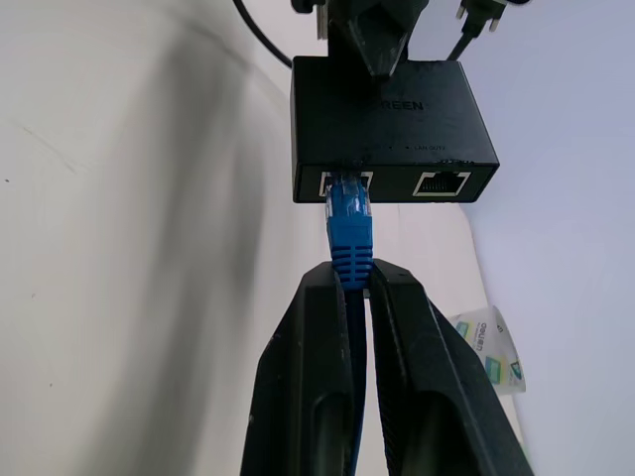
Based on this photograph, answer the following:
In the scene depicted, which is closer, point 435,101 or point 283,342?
point 283,342

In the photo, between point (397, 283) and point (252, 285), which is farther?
point (252, 285)

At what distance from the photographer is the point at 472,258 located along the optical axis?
715 mm

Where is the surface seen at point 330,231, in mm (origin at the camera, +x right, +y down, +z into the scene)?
(5, -1, 98)

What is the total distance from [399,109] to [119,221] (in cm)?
11.0

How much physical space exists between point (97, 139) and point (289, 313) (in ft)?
0.397

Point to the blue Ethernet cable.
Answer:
(349, 223)

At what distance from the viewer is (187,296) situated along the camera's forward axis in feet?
0.540

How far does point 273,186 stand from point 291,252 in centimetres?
4.5

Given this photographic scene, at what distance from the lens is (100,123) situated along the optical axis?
0.158 m

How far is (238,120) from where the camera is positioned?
24.6 cm

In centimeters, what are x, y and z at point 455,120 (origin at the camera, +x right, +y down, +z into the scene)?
(4.5, -3.7, 12.4)

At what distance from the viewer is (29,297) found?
0.114 meters

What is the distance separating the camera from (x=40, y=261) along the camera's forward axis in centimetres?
12.0

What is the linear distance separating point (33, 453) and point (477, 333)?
0.371 meters

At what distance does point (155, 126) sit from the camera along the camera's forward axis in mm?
183

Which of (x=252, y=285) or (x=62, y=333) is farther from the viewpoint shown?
(x=252, y=285)

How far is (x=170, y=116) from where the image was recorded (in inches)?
7.64
